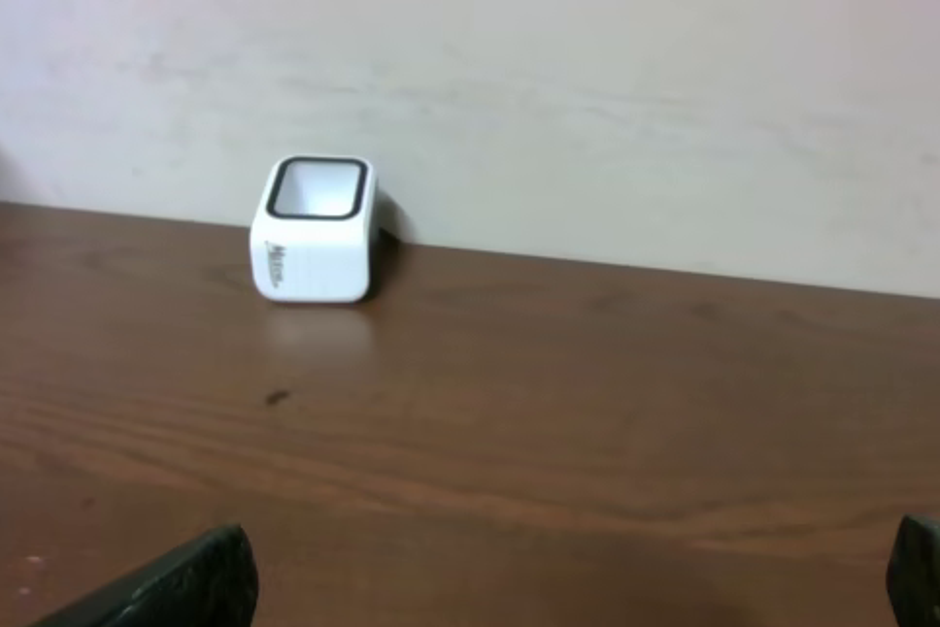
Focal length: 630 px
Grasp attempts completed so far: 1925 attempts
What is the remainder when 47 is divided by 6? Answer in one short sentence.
The remainder is 5.
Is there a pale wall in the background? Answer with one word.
Yes
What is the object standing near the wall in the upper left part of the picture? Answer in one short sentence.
It is a white, boxy object with rounded edges and a dark-rimmed square opening.
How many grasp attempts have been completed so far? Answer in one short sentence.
So far, 1925 grasp attempts have been completed.
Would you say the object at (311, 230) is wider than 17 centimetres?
No.
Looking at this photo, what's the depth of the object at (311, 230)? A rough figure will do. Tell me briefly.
47 centimetres from the camera.
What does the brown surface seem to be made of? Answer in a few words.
Wood or wood-look laminate
